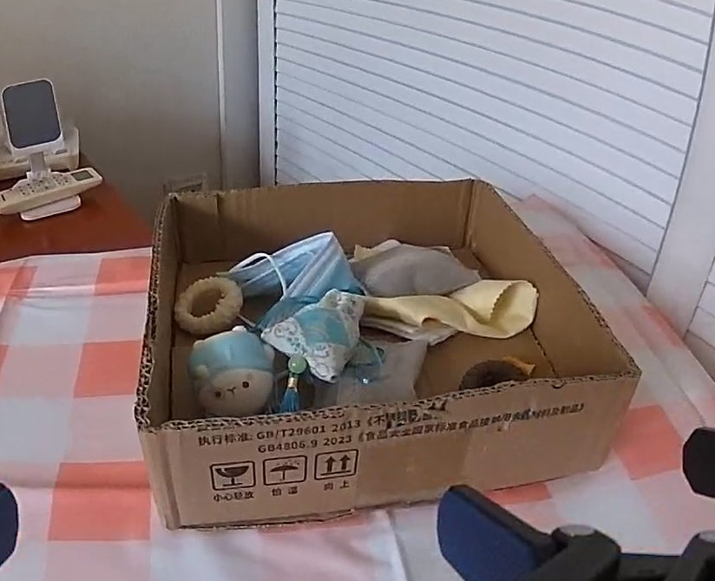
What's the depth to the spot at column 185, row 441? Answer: 10.3 inches
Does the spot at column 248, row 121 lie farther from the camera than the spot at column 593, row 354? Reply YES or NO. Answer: YES
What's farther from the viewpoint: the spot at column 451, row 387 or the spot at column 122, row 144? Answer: the spot at column 122, row 144
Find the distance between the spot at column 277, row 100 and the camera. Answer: 40.7 inches
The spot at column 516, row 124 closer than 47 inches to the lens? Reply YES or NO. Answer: YES
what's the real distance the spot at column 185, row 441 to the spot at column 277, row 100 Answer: 34.0 inches
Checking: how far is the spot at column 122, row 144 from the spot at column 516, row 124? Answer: 25.3 inches
